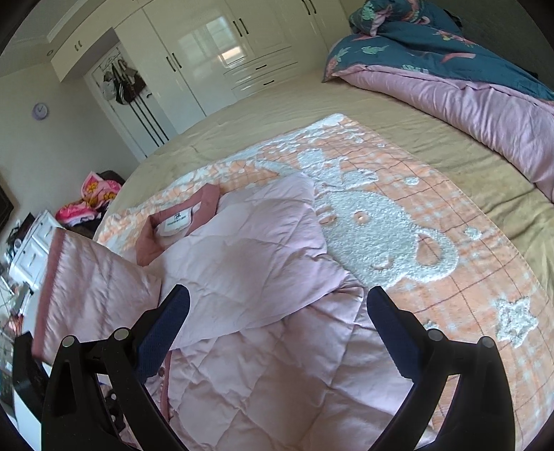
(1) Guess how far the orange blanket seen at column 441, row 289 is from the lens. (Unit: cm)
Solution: It's roughly 17.2 cm from the lens.
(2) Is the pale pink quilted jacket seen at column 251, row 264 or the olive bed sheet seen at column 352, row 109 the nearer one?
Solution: Going with the pale pink quilted jacket.
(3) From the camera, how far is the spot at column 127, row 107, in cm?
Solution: I'd say 222.2 cm.
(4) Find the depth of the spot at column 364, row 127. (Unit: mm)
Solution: I'd estimate 458 mm.
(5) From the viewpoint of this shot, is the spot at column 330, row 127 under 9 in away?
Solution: No.
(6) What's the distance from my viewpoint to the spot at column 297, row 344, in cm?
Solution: Roughly 18.3 cm from the viewpoint.
